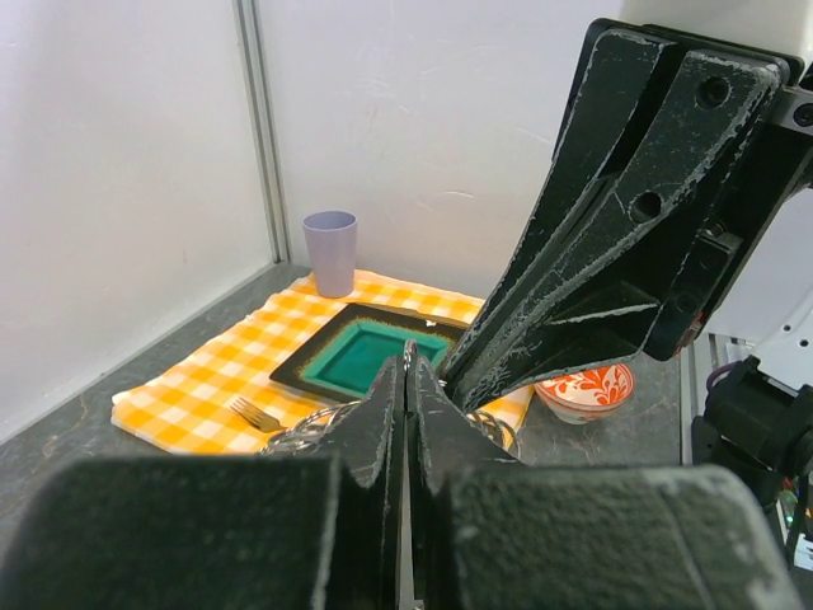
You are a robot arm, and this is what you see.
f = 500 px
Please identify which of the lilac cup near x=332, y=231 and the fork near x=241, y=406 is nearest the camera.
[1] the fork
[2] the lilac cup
[1]
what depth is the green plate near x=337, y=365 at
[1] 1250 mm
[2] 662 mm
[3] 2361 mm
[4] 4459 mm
[2]
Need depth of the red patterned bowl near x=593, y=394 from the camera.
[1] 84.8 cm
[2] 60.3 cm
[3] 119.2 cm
[2]
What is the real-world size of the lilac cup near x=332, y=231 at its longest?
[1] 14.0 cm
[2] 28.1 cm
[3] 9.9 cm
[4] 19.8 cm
[1]
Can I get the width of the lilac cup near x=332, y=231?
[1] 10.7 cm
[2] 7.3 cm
[2]
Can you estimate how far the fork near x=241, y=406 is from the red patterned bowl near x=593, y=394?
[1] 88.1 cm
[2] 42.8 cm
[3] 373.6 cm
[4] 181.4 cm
[2]
